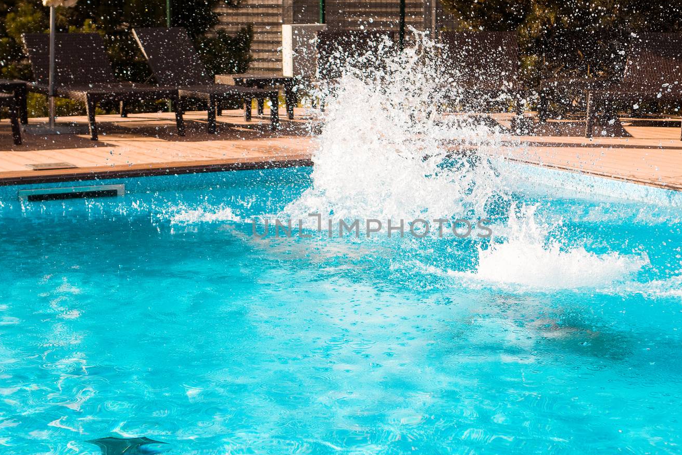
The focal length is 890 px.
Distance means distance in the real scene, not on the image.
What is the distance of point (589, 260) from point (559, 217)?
1194 millimetres

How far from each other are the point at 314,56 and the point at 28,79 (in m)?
4.31

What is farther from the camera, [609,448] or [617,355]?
[617,355]

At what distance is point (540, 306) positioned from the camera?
4571mm

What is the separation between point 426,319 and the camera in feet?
14.5

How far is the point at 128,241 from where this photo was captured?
6.02 metres

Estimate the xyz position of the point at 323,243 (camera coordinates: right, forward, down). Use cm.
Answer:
(-12, 592, 11)

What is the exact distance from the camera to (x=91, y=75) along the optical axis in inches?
392

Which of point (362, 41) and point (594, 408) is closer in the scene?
point (594, 408)

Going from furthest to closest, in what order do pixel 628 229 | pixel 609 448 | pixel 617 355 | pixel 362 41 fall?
pixel 362 41
pixel 628 229
pixel 617 355
pixel 609 448

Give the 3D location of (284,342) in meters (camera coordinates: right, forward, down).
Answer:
(-0.26, 4.13, 0.53)

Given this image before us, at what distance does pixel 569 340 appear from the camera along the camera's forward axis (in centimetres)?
411

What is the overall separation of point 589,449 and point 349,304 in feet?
5.88

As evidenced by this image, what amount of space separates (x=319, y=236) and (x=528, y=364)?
2.53 metres

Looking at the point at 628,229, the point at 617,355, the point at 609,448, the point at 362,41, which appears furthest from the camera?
the point at 362,41

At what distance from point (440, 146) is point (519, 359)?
17.1ft

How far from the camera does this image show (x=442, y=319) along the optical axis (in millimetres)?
4416

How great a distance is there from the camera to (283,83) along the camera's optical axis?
1056 cm

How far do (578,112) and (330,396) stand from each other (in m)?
9.24

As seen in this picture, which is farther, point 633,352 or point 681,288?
point 681,288

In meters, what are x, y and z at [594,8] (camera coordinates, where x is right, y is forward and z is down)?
(3.15, 10.97, -2.72)

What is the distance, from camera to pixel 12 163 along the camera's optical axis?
725 cm

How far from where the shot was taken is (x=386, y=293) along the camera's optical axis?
15.7 feet
